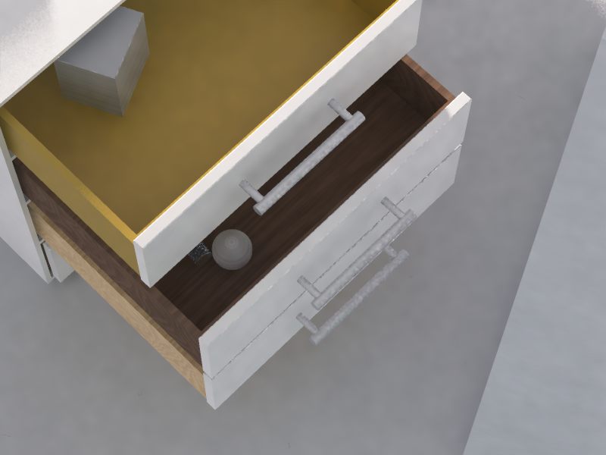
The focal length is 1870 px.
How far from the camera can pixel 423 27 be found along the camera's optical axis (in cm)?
219.6

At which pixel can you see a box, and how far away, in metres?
(105, 62), 1.709 metres

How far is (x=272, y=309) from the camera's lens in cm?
178.7

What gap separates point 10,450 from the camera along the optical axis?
2003 mm

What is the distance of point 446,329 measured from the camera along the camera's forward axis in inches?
80.97

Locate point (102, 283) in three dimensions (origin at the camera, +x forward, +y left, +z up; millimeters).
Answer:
(1890, 203, -56)

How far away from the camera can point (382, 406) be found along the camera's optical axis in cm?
202.3

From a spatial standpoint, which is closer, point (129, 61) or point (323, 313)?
point (129, 61)

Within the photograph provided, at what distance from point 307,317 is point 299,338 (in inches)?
5.35

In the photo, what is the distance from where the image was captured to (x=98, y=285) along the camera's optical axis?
1.918m

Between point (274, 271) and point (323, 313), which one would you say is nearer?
point (274, 271)

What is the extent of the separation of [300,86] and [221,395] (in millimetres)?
325

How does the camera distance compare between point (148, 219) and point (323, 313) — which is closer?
point (148, 219)

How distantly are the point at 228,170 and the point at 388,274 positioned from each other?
30.6 centimetres

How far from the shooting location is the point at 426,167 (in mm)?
1857

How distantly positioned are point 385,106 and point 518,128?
0.957 feet

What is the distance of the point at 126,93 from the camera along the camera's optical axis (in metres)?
1.766

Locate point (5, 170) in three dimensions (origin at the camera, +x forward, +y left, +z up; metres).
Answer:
(1.791, 0.285, 0.055)
